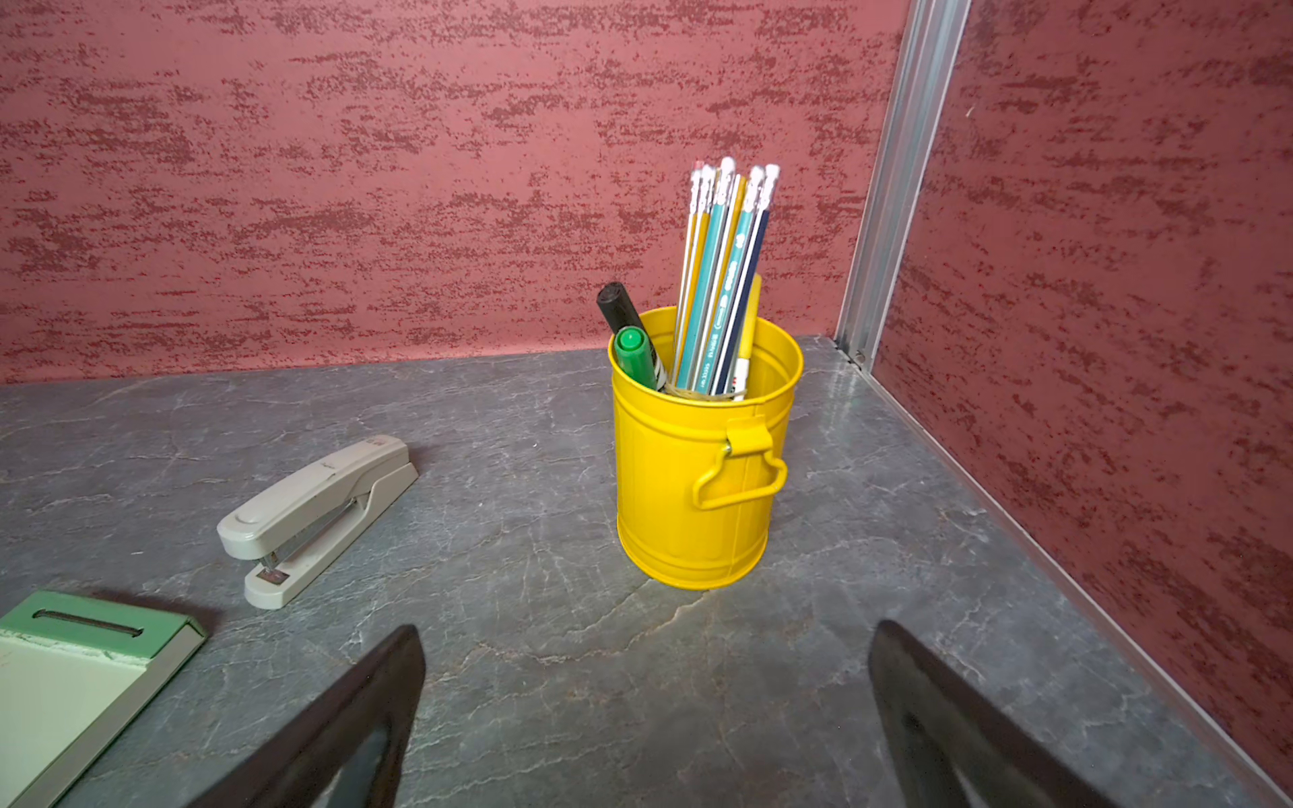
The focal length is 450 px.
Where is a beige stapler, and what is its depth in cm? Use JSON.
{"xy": [307, 517], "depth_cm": 24.4}
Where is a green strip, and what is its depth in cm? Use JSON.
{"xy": [145, 629], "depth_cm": 21.4}
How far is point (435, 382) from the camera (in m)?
0.422
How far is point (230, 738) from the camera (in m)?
0.193
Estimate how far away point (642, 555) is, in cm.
25.0
